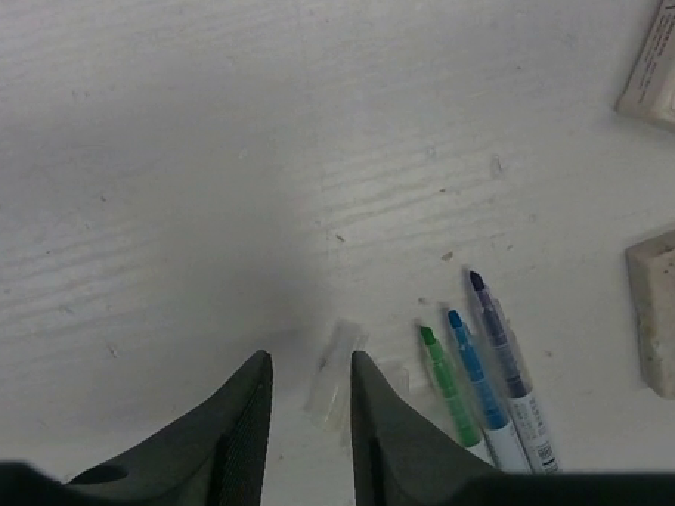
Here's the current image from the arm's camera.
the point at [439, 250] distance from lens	171 mm.
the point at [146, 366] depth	166 mm.
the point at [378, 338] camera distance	176 mm.
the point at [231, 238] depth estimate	159 mm.
